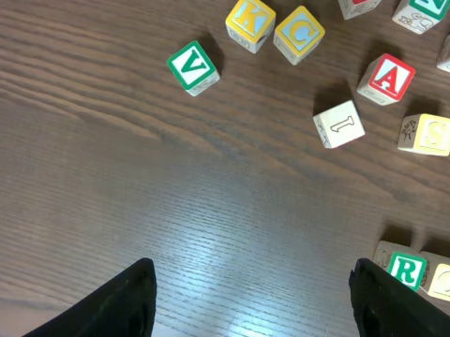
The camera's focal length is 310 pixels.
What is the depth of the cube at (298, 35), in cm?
24.8
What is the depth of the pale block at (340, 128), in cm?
25.0
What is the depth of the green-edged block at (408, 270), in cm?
25.7
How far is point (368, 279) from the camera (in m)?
0.08
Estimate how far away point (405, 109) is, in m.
0.27
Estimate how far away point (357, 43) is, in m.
0.27
